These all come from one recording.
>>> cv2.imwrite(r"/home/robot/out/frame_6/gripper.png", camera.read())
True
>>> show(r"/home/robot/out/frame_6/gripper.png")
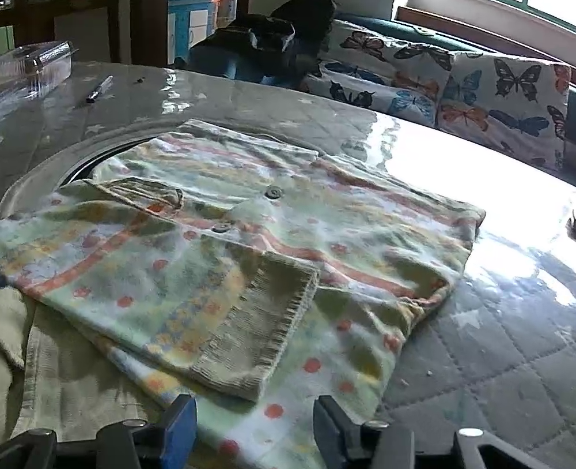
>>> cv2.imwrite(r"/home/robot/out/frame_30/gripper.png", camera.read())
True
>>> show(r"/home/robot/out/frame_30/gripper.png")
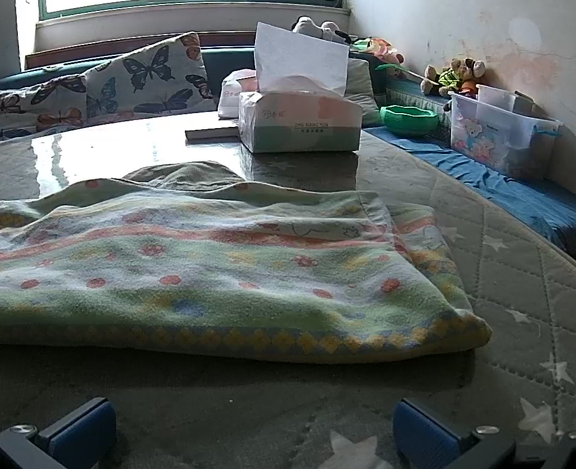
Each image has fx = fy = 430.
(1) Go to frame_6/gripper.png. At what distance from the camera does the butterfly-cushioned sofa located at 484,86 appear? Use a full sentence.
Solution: Looking through the camera, the butterfly-cushioned sofa located at 484,86 is about 1.646 m away.
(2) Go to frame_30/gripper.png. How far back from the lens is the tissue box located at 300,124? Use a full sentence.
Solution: The range from the camera to the tissue box located at 300,124 is 0.436 m.
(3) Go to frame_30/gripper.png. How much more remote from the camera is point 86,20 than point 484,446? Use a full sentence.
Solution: The camera's distance to point 86,20 is greater than its distance to point 484,446 by 2.138 m.
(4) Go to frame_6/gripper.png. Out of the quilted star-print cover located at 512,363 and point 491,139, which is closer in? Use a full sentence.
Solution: Of point 491,139 and the quilted star-print cover located at 512,363, the one nearer the lens is the quilted star-print cover located at 512,363.
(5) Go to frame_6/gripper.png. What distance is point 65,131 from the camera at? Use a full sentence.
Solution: The camera's distance to point 65,131 comes out to 0.454 m.
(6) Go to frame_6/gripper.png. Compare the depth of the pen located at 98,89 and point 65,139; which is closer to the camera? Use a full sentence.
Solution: Comparing how far the pen located at 98,89 and point 65,139 are from the camera, the nearer is point 65,139.
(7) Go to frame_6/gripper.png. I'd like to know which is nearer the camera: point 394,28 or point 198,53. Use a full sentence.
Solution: Depth-wise, of point 394,28 and point 198,53, the nearer is point 198,53.
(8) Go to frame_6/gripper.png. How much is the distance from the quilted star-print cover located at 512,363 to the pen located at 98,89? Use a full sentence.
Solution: The pen located at 98,89 lies at a distance from the quilted star-print cover located at 512,363 of about 0.617 m.
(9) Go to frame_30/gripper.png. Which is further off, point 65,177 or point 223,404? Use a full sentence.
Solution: Depth comparison of point 65,177 and point 223,404: the farther is point 65,177.
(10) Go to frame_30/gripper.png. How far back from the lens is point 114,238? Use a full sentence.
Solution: In camera coordinates, point 114,238 has a depth of 0.215 m.
